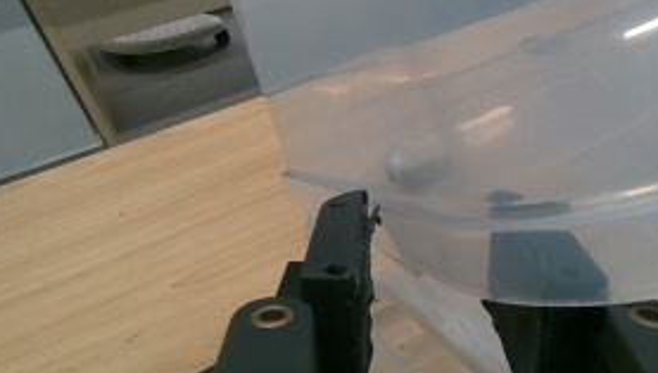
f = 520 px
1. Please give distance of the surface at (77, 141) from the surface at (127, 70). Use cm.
55.6 centimeters.
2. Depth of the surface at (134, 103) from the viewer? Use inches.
66.9 inches.
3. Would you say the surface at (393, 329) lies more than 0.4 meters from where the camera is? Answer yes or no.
No.
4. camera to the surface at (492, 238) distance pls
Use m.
0.078 meters.
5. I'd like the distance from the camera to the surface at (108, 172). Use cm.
43.7 centimeters.
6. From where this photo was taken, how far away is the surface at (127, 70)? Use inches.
74.1 inches.
